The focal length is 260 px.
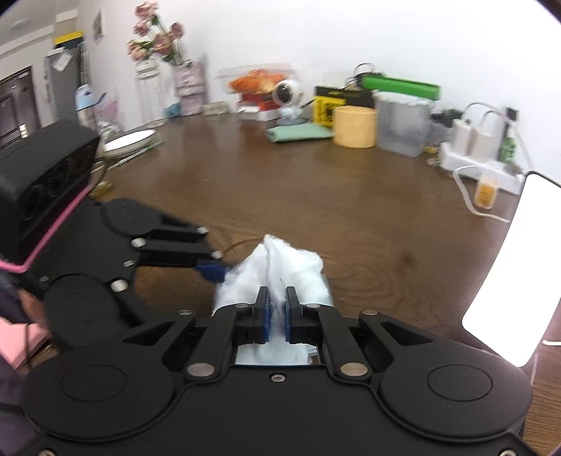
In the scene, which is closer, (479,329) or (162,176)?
(479,329)

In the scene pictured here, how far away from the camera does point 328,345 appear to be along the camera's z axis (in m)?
0.067

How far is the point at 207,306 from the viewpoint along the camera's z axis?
0.667ft

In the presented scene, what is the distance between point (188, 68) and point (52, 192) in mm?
1039

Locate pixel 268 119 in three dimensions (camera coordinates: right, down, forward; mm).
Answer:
(-22, -334, 741)

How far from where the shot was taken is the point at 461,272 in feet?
0.677

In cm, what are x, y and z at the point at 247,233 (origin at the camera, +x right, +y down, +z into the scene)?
(-3.0, 0.3, 28.1)

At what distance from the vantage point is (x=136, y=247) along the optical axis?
0.487 ft

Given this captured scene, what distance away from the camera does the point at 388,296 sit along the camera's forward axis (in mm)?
196

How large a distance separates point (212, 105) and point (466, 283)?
999mm

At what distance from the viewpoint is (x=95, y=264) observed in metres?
0.120

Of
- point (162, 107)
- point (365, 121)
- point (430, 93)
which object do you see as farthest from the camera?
point (162, 107)

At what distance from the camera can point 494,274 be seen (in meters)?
0.136

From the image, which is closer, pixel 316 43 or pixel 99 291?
pixel 99 291

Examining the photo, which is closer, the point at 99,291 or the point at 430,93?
the point at 99,291

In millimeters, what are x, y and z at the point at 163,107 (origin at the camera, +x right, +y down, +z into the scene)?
(-454, -497, 909)

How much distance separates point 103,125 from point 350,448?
2.477 m

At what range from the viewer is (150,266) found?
0.163 metres

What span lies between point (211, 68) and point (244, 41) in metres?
0.221

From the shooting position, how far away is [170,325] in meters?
0.075

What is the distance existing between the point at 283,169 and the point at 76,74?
314.6 cm

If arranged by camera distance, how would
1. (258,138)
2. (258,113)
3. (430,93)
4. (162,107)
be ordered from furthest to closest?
(162,107) > (258,113) > (258,138) > (430,93)

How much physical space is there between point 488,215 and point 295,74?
2.231 feet
